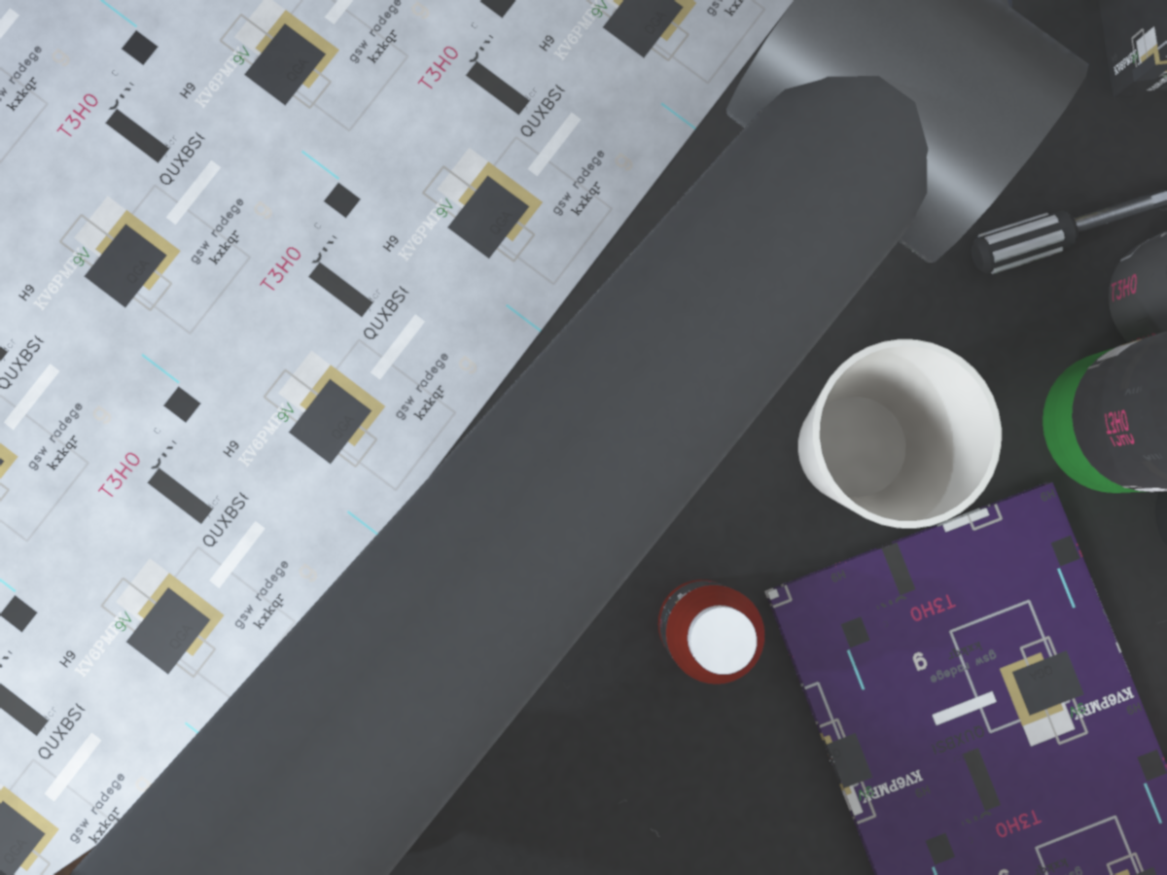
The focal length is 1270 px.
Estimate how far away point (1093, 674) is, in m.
0.665
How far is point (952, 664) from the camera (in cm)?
66.5
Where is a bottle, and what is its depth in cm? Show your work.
Pixel: (711, 631)
Edge pixels: (678, 663), (745, 596)
Apparent size = √((745 - 678)² + (663 - 596)²) = 95 px
Physical size ≈ 4.5 cm
Distance = focal length × physical size / apparent size = 1270 × 4.5 / 95 = 60.2 cm
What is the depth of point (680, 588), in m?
0.661
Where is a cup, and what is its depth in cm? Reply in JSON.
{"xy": [902, 435], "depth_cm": 68.1}
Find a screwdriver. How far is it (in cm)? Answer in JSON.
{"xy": [1049, 233], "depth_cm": 67.1}
